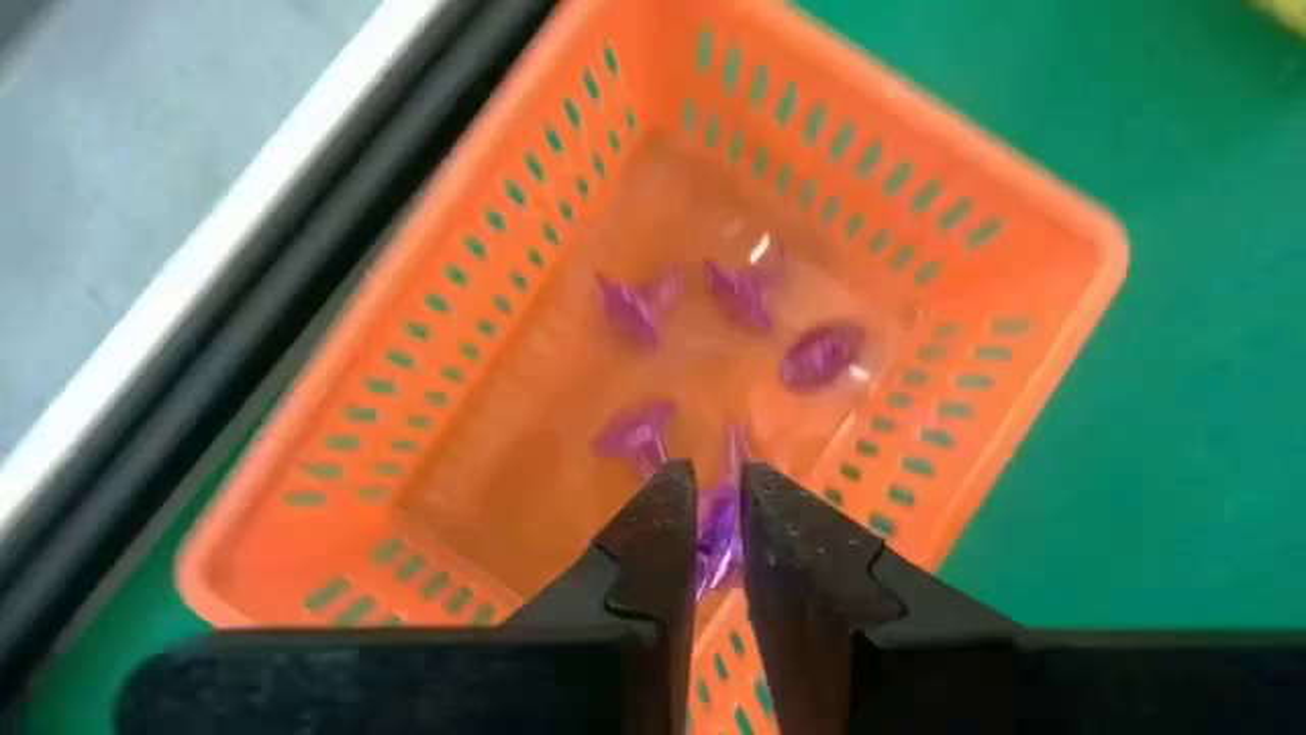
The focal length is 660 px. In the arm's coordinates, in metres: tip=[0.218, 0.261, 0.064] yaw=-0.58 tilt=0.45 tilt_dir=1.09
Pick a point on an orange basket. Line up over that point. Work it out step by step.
Orange basket: at (1021, 205)
Spot straight below the gripper: (710, 470)
Offset right in the picture: about 0.056 m
Offset up in the picture: about 0.051 m
Picture right, in the arm's axes = (cos(yaw), sin(yaw)) = (cos(-0.58), sin(-0.58)) = (0.836, -0.548)
Picture up, in the arm's axes = (-sin(yaw), cos(yaw)) = (0.548, 0.836)
Move = offset right * picture right + offset up * picture up = 0.056 * (0.836, -0.548) + 0.051 * (0.548, 0.836) = (0.075, 0.012) m
Target = tip + move = (0.218, 0.261) + (0.075, 0.012) = (0.293, 0.273) m
Distance to move = sqrt(0.075^2 + 0.012^2) = 0.076 m
Already lined up (within 0.02 m)? 0.076 >= 0.02, so no
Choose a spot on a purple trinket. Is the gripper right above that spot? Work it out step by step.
Purple trinket: at (713, 525)
Spot straight below the gripper: (710, 470)
Offset right in the picture: about 0.001 m
Offset up in the picture: about -0.014 m
Picture right, in the arm's axes = (cos(yaw), sin(yaw)) = (cos(-0.58), sin(-0.58)) = (0.836, -0.548)
Picture up, in the arm's axes = (-sin(yaw), cos(yaw)) = (0.548, 0.836)
Move = offset right * picture right + offset up * picture up = 0.001 * (0.836, -0.548) + (-0.014) * (0.548, 0.836) = (-0.007, -0.012) m
Target = tip + move = (0.218, 0.261) + (-0.007, -0.012) = (0.211, 0.249) m
Distance to move = sqrt((-0.007)^2 + (-0.012)^2) = 0.014 m
Lined up (within 0.02 m)? 0.014 < 0.02, so yes
